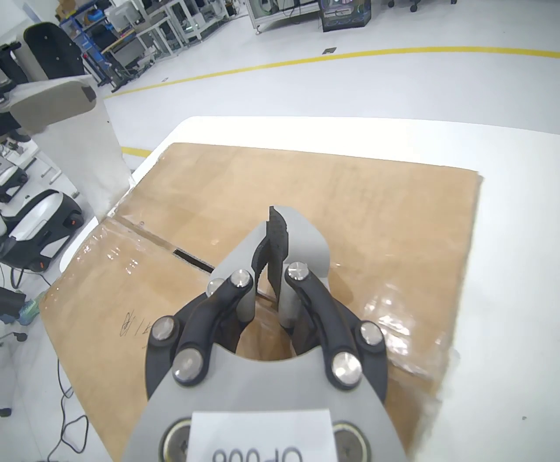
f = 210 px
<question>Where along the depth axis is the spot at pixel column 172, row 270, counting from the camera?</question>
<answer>15.8 cm</answer>
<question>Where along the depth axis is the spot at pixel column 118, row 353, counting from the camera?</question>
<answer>13.8 cm</answer>
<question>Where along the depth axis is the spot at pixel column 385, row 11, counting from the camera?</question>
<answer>199.9 cm</answer>
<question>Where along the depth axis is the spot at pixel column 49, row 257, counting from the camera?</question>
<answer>163.5 cm</answer>
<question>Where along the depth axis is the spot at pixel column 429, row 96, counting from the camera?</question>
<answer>119.6 cm</answer>
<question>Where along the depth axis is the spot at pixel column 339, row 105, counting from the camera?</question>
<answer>143.3 cm</answer>
